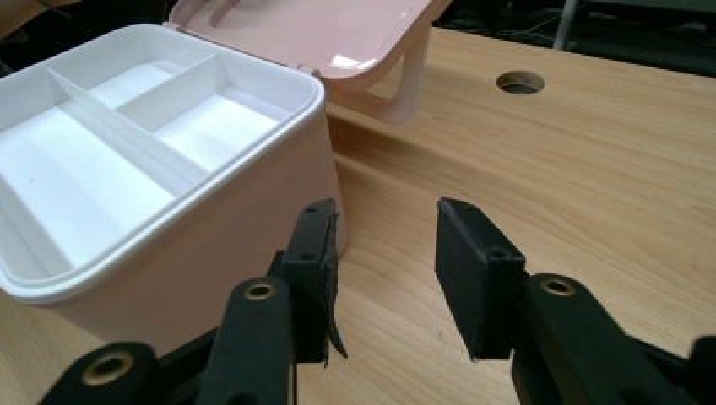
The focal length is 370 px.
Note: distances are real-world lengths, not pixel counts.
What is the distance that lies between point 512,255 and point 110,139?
0.821 ft

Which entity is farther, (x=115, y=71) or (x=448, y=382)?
(x=115, y=71)

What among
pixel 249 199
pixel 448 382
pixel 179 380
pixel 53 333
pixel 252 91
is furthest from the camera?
pixel 53 333

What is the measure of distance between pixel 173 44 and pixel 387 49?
6.63 inches

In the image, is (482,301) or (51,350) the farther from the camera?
(51,350)

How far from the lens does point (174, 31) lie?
27.3 cm

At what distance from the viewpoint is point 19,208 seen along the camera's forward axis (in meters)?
0.196

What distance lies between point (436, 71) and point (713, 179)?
0.276 m

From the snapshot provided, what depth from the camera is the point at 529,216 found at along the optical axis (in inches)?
11.10

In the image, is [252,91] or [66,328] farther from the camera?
[66,328]

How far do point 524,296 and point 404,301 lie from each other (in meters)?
0.186

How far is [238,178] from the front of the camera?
0.161 metres

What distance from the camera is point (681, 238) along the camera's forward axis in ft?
0.832

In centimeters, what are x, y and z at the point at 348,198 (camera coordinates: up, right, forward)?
(0.3, -0.7, 31.8)

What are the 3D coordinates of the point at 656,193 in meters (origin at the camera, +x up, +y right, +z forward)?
(0.007, 0.232, 0.282)

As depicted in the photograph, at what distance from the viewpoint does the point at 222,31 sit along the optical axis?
1.058 feet

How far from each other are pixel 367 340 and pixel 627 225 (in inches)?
8.12

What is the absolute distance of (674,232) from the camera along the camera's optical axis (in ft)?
0.846

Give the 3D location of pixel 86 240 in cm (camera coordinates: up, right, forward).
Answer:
(-1.8, -12.9, 17.4)

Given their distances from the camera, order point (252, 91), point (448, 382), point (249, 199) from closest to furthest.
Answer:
point (249, 199) → point (448, 382) → point (252, 91)

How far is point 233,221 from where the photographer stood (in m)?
0.170

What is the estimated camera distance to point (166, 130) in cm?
22.9

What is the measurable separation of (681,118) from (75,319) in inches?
18.25
